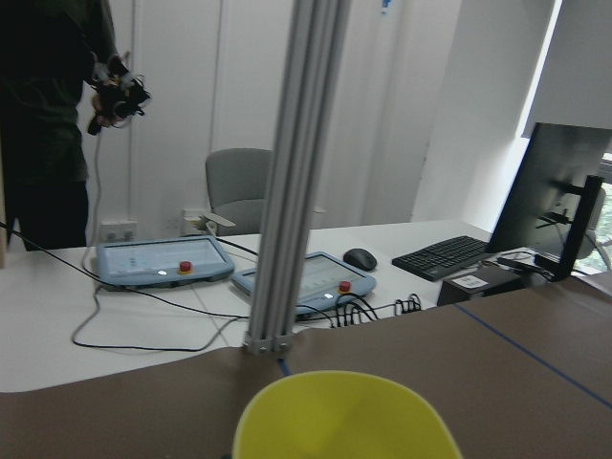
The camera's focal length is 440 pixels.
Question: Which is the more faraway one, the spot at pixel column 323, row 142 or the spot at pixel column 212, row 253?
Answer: spot at pixel column 212, row 253

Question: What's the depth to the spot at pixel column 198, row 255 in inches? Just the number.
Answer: 44.1

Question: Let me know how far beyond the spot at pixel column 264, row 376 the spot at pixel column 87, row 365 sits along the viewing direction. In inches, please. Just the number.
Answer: 5.4

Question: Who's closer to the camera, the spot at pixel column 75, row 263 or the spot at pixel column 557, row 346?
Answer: spot at pixel column 557, row 346

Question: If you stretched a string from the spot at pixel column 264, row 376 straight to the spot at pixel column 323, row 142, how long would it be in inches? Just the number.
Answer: 12.3

